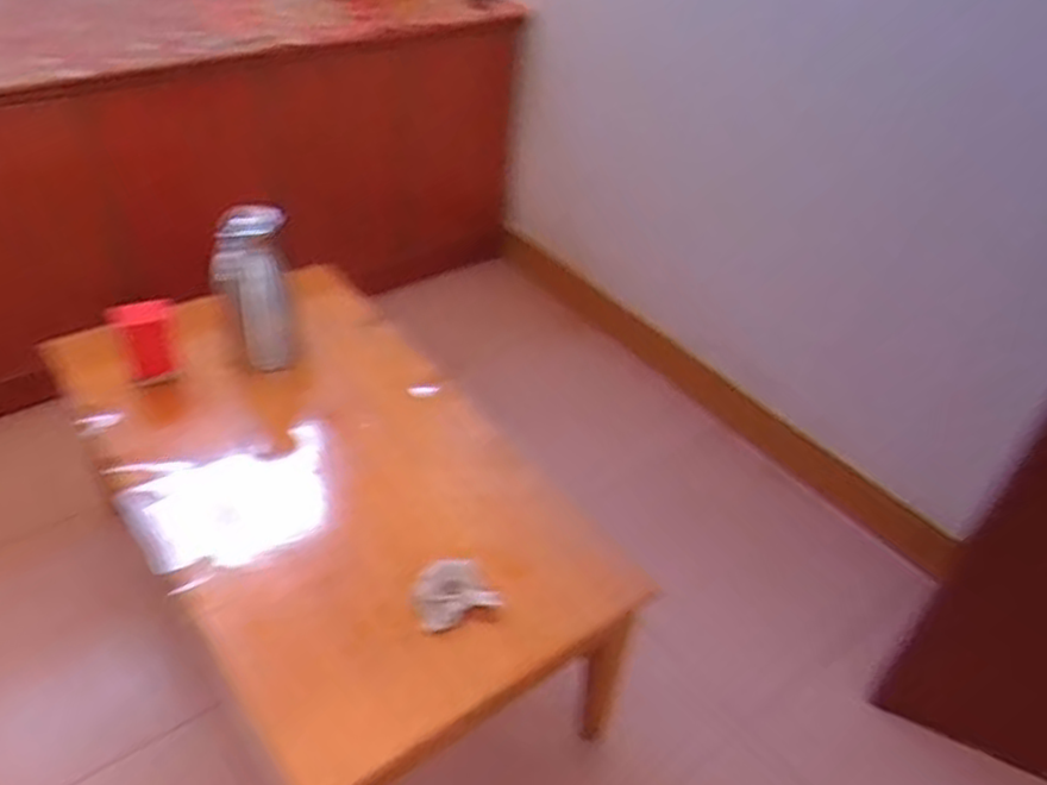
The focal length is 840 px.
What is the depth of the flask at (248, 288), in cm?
161.2
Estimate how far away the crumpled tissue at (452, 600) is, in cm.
124.9
